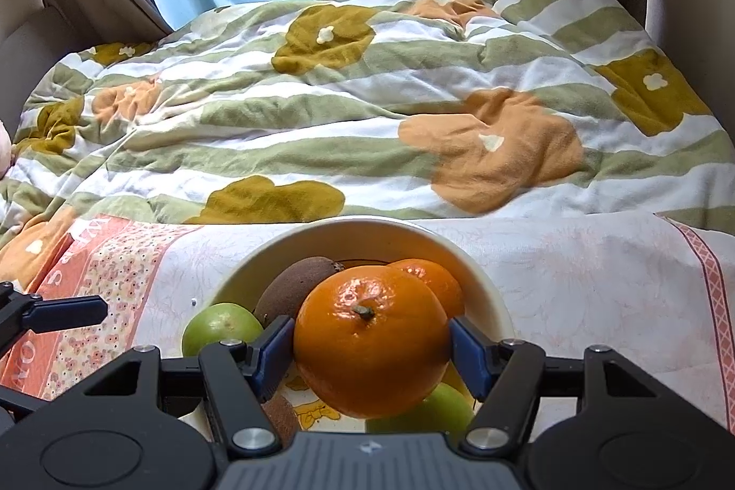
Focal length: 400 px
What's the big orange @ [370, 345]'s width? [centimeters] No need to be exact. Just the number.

5

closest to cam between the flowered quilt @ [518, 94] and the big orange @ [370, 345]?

big orange

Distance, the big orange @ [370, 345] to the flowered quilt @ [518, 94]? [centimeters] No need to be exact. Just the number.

61

